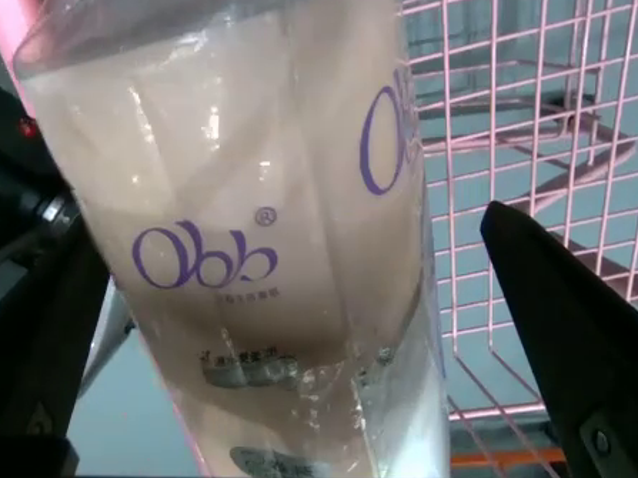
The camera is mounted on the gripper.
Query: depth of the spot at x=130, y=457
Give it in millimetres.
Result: 1033 millimetres
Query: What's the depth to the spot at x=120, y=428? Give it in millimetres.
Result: 967 millimetres
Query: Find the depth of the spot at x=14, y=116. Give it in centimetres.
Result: 52.6 centimetres
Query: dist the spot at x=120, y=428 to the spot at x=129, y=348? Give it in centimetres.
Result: 26.0 centimetres
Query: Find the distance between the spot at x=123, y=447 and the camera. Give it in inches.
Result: 39.7 inches
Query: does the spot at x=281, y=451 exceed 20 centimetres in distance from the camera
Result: No
